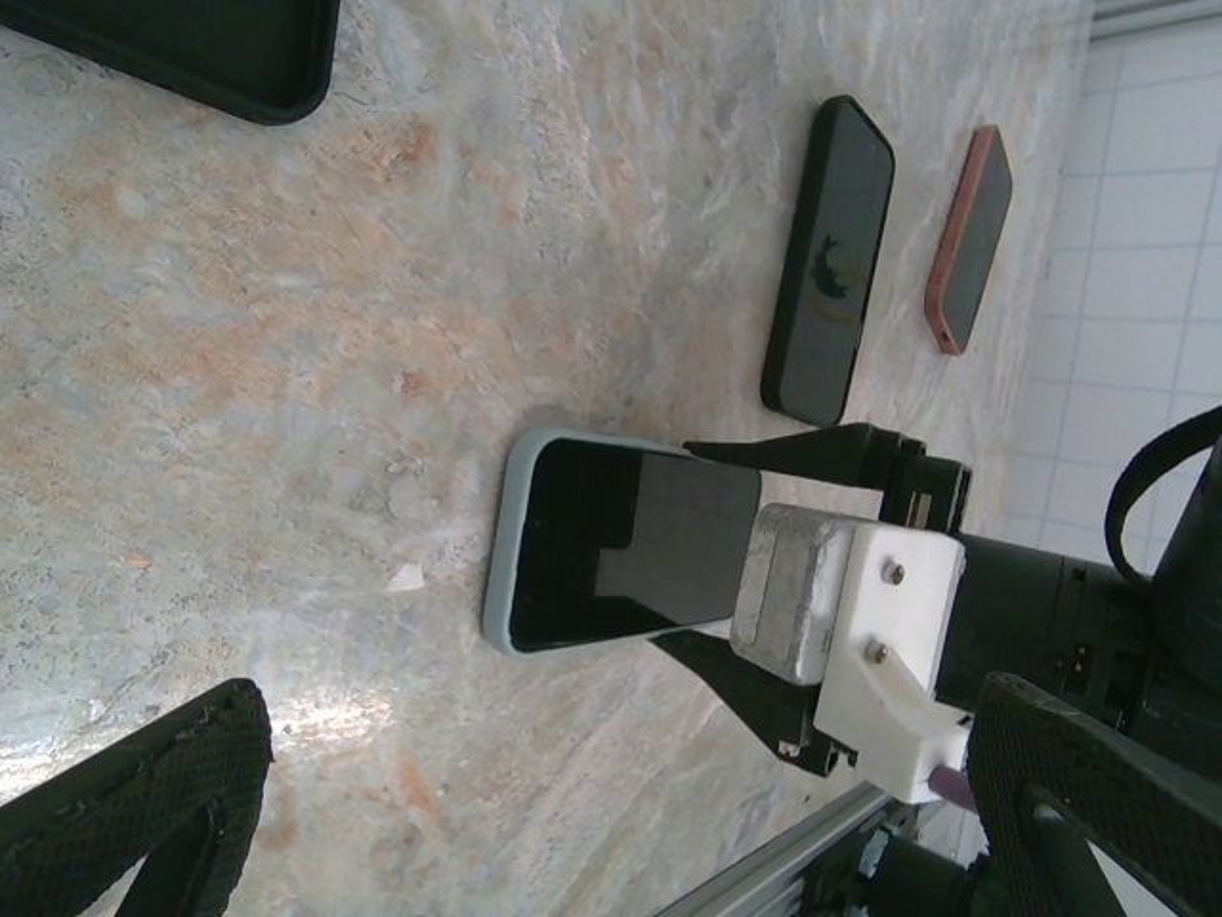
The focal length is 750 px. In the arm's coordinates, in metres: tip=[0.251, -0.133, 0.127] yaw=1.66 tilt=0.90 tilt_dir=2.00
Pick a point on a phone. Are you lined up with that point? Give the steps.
Phone: pixel (621, 533)
Spot straight below the gripper: (218, 537)
Error right in the image ≈ 0.131 m
Error up in the image ≈ -0.030 m
Image right, in the arm's axes = (cos(yaw), sin(yaw)) = (cos(1.66), sin(1.66)) = (-0.089, 0.996)
Image up, in the arm's axes = (-sin(yaw), cos(yaw)) = (-0.996, -0.089)
Move = error right × image right + error up × image up = 0.131 × (-0.089, 0.996) + (-0.030) × (-0.996, -0.089) = (0.018, 0.133) m
Target = tip + move = (0.251, -0.133) + (0.018, 0.133) = (0.269, 0.000) m
Distance to move = √(0.018² + 0.133²) = 0.134 m
Lined up (within 0.02 m)? 0.134 ≥ 0.02, so no
